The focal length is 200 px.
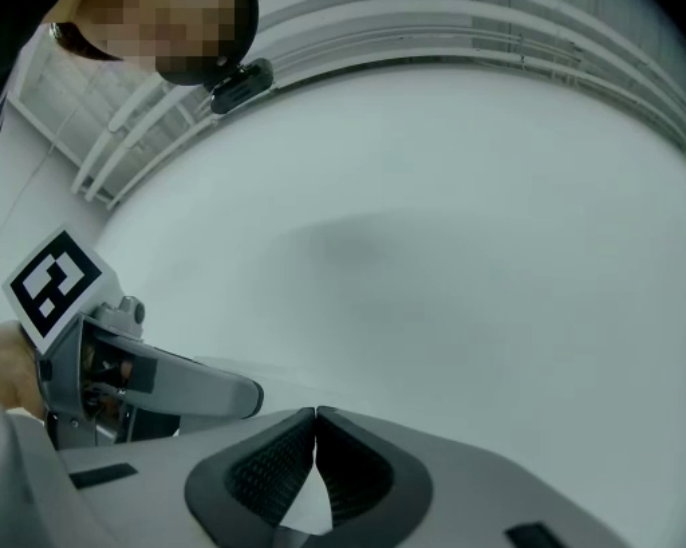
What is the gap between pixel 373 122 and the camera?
0.456 metres

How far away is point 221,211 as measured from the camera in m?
0.404

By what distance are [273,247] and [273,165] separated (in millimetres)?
279

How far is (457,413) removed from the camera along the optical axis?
14.0 centimetres

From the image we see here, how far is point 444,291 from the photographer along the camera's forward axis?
0.203m

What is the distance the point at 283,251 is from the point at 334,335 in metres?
0.149

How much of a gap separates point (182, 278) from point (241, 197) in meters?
0.214

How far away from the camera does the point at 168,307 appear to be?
11.53 inches

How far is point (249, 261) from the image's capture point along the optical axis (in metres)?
0.291

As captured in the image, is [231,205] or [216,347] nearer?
[216,347]

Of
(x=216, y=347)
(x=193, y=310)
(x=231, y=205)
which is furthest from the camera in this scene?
(x=231, y=205)

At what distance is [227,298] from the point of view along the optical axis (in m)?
0.265

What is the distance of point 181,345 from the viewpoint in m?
0.241

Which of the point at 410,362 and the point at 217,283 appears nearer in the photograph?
the point at 410,362

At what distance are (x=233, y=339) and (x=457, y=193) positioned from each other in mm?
367

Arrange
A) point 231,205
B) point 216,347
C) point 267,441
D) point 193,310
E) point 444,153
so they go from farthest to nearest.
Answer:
1. point 231,205
2. point 444,153
3. point 193,310
4. point 216,347
5. point 267,441

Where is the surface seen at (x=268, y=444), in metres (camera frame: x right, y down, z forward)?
(-0.026, 0.061, 0.054)

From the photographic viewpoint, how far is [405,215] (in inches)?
10.58

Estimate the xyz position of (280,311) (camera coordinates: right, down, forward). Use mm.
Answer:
(-75, 45, 232)

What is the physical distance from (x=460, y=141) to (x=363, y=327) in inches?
16.04

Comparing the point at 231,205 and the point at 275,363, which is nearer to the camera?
the point at 275,363

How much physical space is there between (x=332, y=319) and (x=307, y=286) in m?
0.056

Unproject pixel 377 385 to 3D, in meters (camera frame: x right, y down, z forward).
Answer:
(0.033, 0.100, 0.168)
